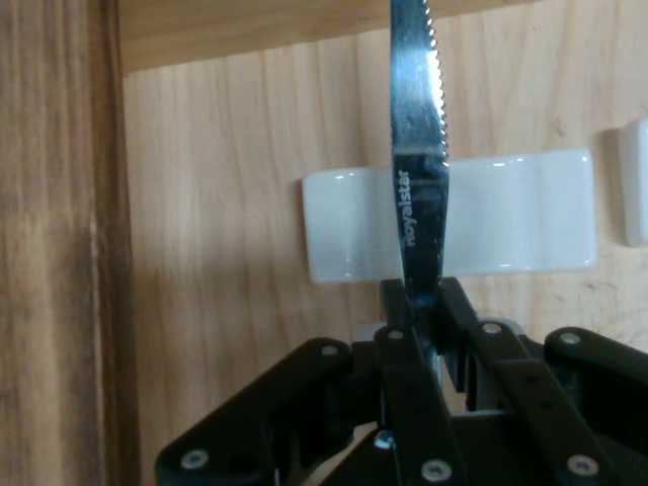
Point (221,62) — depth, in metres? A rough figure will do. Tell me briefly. The distance between the lens and point (221,62) is 0.26 metres.
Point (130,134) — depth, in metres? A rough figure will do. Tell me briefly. The distance between the lens and point (130,134) is 0.27 metres.
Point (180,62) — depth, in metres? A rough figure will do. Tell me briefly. The distance between the lens and point (180,62) is 0.27 metres.
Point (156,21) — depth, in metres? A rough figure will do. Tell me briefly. The distance between the lens and point (156,21) is 0.23 metres.
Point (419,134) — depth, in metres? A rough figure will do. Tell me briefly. The distance between the lens and point (419,134) is 0.17 metres.
